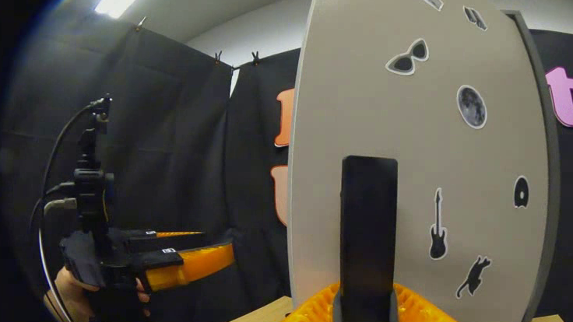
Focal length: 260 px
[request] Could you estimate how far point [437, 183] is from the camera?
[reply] 13.3 centimetres.
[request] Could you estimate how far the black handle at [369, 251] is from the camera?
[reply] 10.6 centimetres.
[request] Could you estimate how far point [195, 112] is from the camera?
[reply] 94.5 centimetres.
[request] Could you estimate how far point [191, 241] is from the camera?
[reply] 83.7 centimetres.
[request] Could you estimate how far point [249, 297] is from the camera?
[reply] 79.9 centimetres.
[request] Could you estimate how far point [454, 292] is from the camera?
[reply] 12.6 centimetres.
